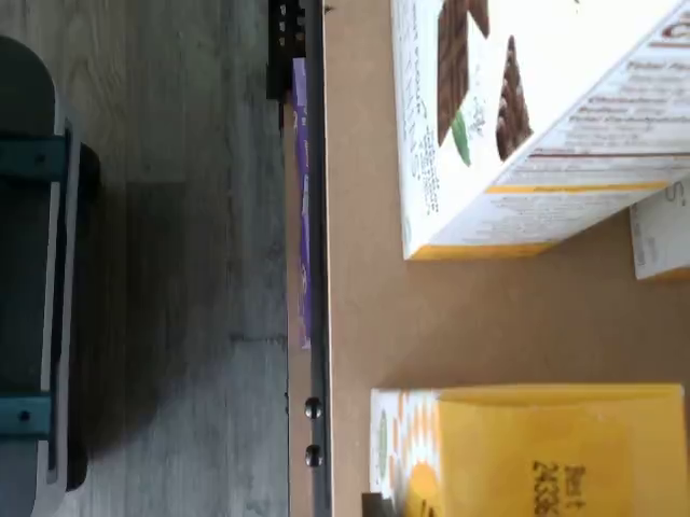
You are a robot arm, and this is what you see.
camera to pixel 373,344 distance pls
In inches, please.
9.6 inches
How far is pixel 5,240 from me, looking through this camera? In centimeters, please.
61.2 centimeters
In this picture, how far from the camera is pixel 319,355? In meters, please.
0.282 meters
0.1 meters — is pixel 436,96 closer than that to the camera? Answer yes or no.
No
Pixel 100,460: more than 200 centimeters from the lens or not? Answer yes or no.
No
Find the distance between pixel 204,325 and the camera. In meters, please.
0.936 meters
